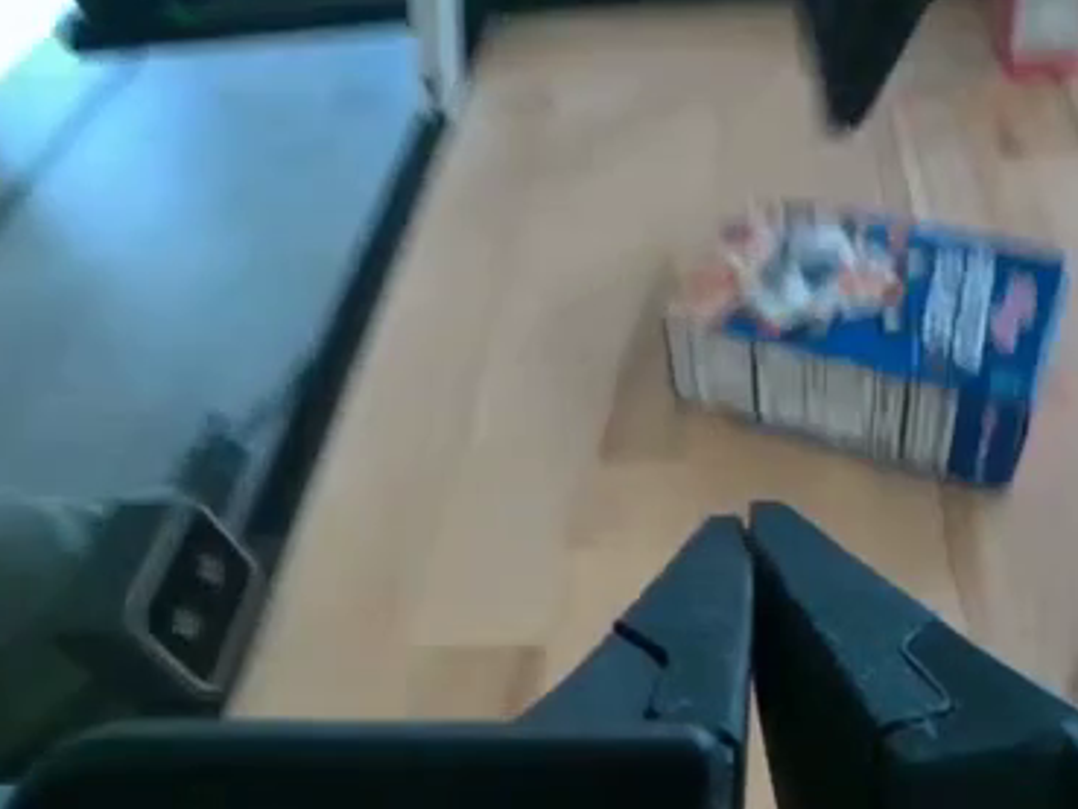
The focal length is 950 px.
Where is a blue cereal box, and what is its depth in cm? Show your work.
Position in the image: (857, 319)
Opposite edges: (682, 280), (1038, 374)
Size in the image = sqrt((1038 - 682)**2 + (374 - 280)**2) = 368 px
Real size ~ 11.8 cm
Distance = focal length * real size / size in the image = 950 * 11.8 / 368 = 30.5 cm
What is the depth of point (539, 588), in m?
0.299
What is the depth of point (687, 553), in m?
0.090
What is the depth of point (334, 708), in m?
0.278
